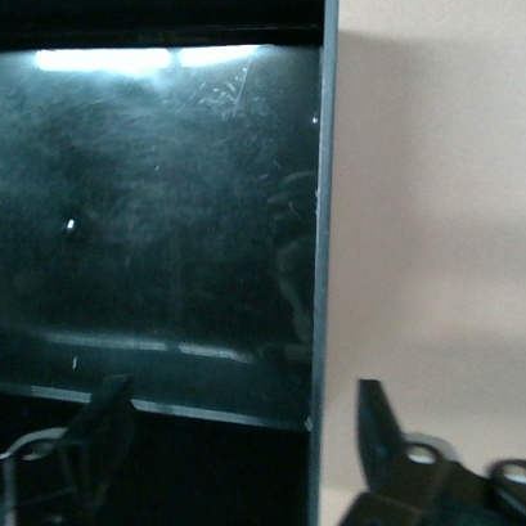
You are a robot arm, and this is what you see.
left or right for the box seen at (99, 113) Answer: left
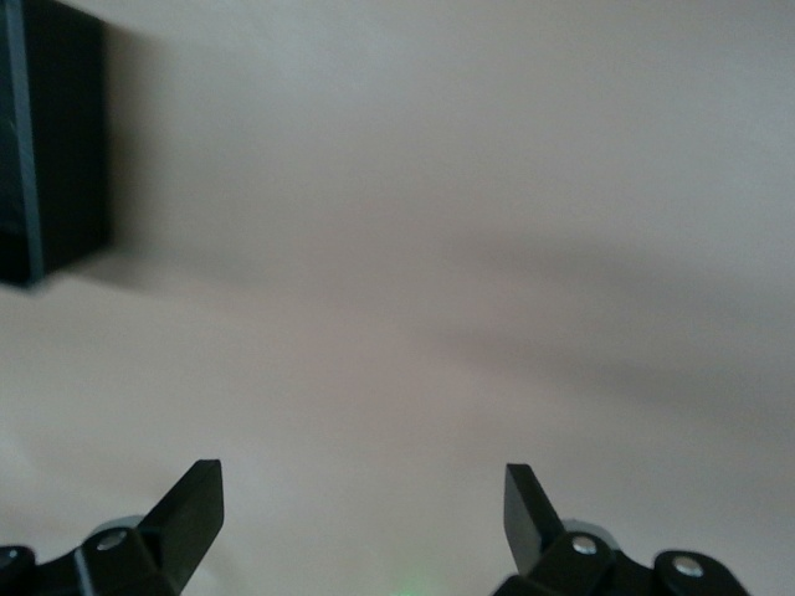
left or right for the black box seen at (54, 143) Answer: left
